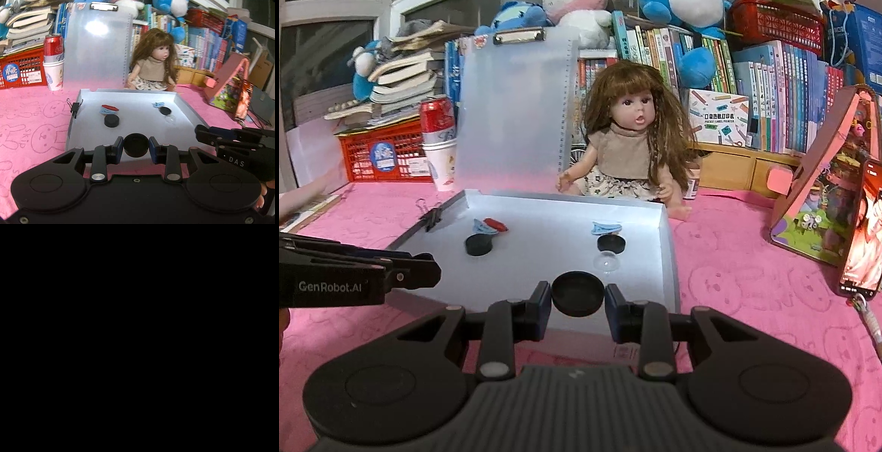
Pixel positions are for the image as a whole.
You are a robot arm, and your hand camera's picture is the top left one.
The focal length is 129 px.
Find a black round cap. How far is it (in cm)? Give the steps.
Location: (136, 145)
Edge pixels: (136, 132), (136, 158)
Size in pixels = 158 - 132 = 26 px
Actual size ≈ 3.1 cm
Distance = focal length · actual size / size in pixels = 129 · 3.1 / 26 = 15.4 cm
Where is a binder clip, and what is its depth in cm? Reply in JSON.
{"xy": [75, 108], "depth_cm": 25.1}
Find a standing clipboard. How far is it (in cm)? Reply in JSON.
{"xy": [98, 48], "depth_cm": 37.6}
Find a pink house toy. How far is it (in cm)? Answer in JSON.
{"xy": [230, 90], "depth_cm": 41.7}
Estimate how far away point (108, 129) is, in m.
0.260
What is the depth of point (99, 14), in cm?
33.7
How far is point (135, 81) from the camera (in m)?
0.456
